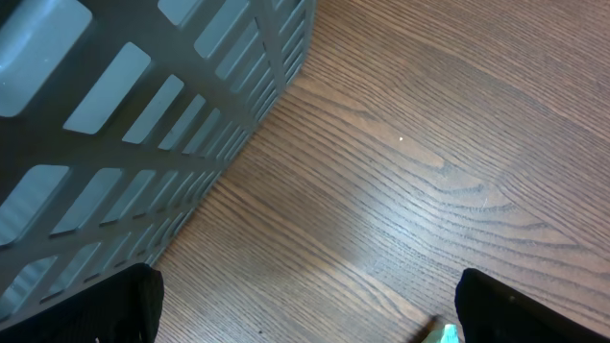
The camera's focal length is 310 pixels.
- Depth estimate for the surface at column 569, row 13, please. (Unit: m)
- 0.280 m
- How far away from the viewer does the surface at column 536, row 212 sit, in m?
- 0.271 m
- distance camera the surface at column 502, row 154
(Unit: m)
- 0.276 m
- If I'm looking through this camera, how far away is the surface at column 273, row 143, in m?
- 0.289 m
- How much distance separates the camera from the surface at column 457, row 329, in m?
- 0.268 m
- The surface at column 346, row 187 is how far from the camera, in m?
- 0.282 m
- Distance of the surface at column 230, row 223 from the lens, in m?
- 0.286 m
